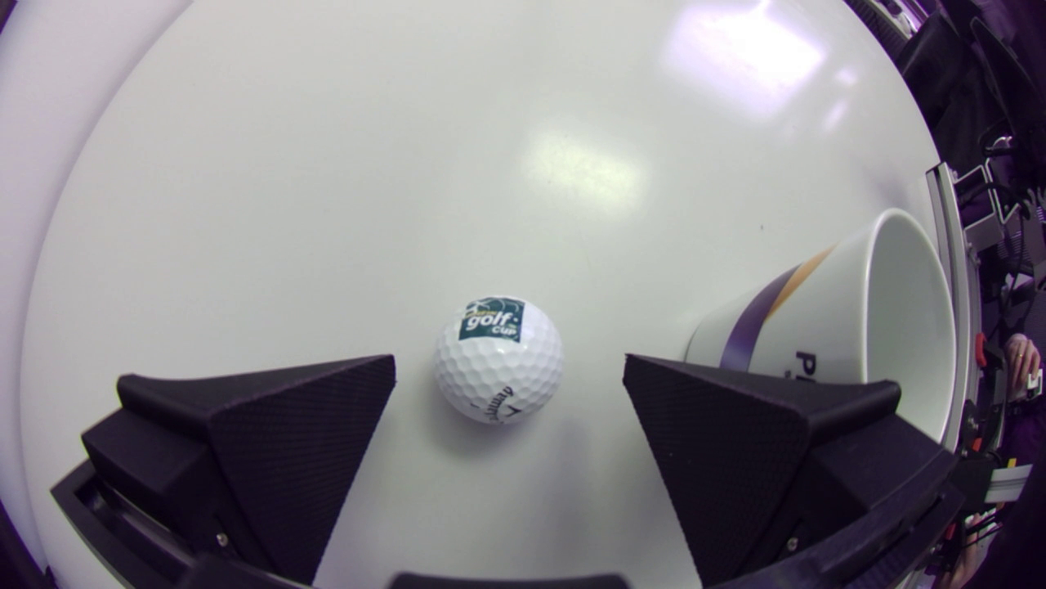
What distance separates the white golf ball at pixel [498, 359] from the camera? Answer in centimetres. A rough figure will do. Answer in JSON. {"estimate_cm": 10}
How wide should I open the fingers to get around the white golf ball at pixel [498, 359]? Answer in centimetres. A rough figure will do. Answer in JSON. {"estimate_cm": 4}
